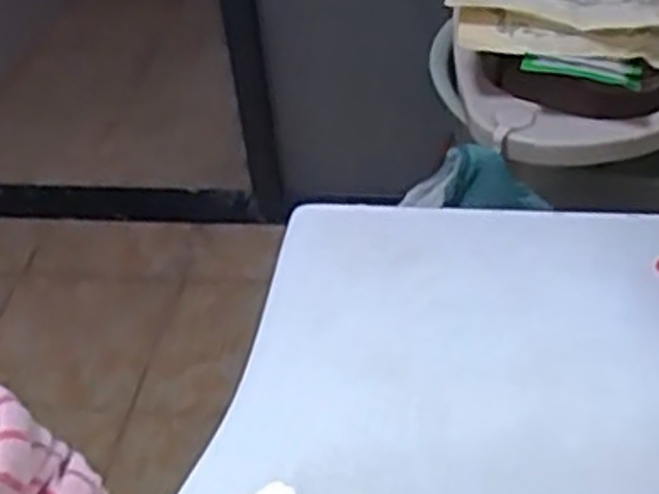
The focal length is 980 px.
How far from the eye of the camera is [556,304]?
1.776 ft

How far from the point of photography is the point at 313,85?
197.9 cm

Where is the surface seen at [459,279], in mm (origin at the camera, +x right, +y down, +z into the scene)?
(77, 18, 564)

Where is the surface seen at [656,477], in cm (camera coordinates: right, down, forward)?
(16.1, 11.3, 47.3)

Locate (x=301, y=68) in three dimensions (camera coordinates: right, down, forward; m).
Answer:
(-0.051, -0.366, 1.991)

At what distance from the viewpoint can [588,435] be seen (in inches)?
19.27

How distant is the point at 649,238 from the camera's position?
1.844 ft

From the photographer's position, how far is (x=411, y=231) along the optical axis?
0.595 metres

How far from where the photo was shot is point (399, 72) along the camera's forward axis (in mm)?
1836

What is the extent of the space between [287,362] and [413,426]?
3.03 inches

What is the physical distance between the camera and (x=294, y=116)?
2.025 meters

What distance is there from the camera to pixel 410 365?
52.8 cm

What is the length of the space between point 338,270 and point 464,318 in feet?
0.264

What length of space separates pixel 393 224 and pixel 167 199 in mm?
1582

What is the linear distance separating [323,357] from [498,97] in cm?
25.7

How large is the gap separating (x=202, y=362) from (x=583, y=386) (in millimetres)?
1156

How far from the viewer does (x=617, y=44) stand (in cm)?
64.3

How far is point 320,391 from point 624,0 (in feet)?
1.122
